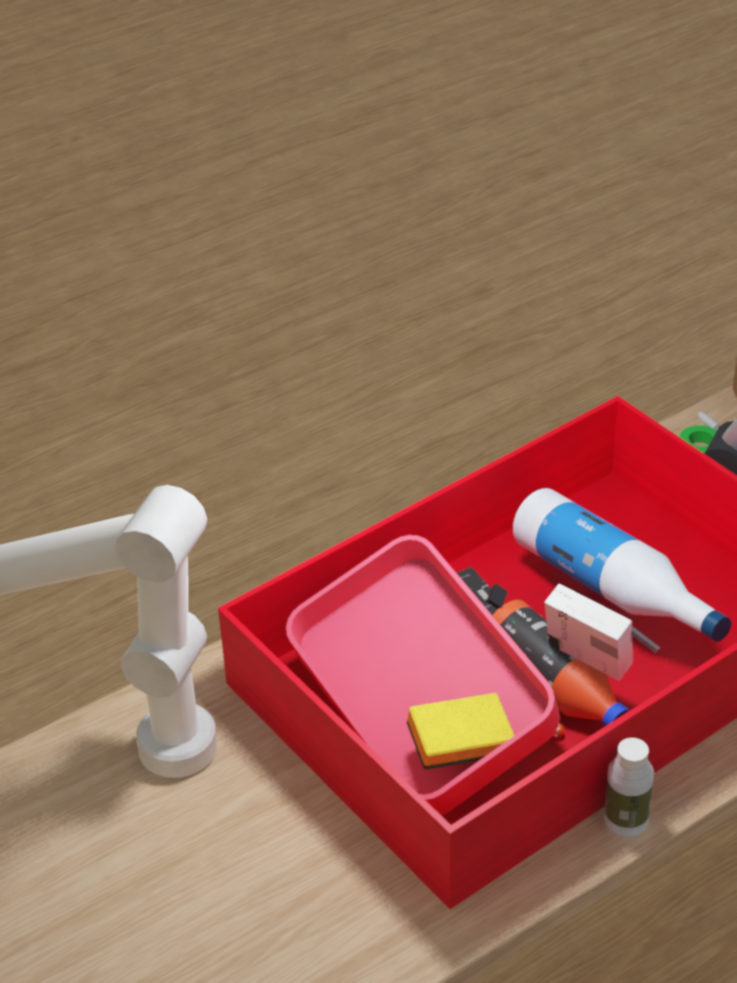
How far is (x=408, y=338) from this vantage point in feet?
12.187

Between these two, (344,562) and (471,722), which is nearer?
(471,722)

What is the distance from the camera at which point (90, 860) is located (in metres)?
1.876

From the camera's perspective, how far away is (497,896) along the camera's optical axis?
182.7 centimetres

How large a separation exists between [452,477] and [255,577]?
0.440 metres

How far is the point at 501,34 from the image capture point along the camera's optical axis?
4.741 meters

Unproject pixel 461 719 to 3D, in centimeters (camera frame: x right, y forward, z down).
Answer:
(9.7, 190.0, 23.9)

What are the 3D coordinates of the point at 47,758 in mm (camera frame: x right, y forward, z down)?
(-352, 1983, 293)

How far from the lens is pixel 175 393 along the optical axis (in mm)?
3595

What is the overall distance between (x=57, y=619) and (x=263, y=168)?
1.527 metres

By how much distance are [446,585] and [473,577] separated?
105mm

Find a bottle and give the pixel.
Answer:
(610,562)

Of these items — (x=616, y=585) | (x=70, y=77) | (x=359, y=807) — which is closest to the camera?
(x=359, y=807)

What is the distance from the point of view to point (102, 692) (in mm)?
2979

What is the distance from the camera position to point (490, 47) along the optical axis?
4684 millimetres

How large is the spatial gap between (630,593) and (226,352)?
1.823m

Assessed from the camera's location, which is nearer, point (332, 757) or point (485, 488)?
point (332, 757)

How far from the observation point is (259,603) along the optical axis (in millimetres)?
2015
